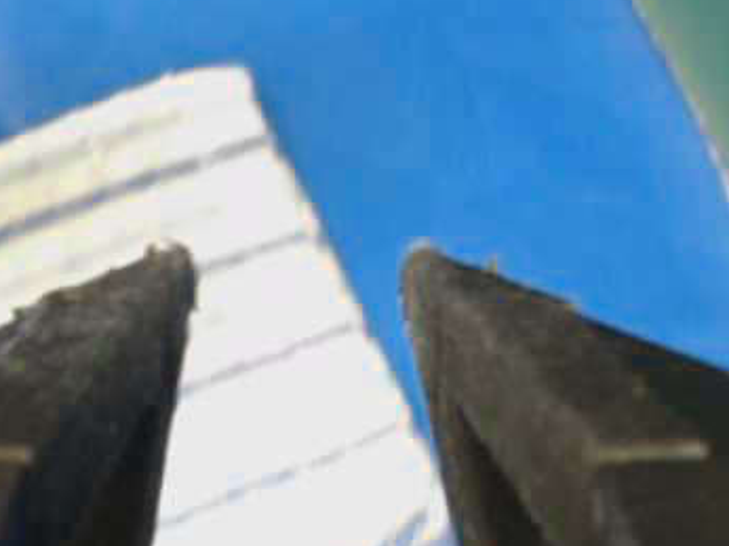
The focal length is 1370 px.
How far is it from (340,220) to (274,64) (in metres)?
0.046

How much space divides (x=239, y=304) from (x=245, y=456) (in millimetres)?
37

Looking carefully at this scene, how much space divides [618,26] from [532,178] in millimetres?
53

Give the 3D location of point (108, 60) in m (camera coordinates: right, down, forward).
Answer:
(-0.065, -0.054, 0.345)

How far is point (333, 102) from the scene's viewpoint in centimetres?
35.3

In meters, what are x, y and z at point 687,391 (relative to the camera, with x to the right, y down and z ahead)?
(0.024, 0.009, 0.102)

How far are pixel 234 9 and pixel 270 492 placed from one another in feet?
0.414

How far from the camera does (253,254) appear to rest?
0.336 m

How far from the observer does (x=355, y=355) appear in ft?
1.091

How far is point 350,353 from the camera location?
333 mm

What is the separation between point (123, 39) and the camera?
348 millimetres

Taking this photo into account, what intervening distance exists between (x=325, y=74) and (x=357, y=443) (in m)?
0.097

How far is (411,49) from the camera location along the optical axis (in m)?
0.361

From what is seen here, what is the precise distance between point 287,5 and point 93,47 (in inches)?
2.07

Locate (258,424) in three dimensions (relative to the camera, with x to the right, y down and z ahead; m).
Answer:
(-0.025, 0.036, 0.323)

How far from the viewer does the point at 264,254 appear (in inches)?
13.24

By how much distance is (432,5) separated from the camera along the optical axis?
366 millimetres

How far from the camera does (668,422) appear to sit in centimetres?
9.4
